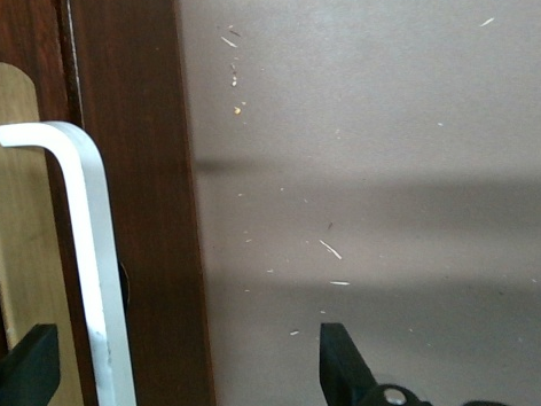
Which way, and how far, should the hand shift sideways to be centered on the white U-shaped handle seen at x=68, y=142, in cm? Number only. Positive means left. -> 3.6
